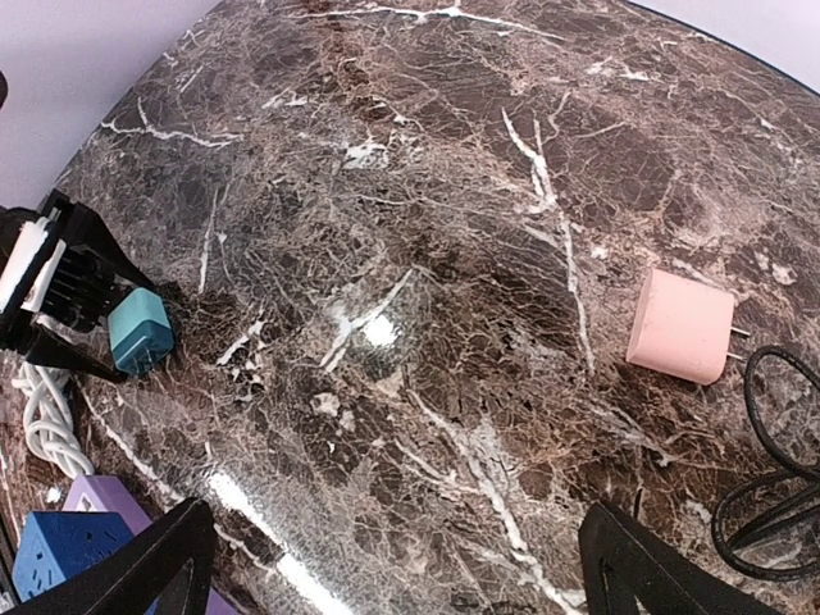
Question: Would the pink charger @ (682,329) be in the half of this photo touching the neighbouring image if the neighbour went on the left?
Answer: no

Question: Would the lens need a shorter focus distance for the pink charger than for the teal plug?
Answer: yes

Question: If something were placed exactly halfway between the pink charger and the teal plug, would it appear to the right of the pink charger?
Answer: no

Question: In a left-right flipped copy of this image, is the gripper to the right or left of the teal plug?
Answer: left

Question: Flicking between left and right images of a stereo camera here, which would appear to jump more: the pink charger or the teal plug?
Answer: the pink charger

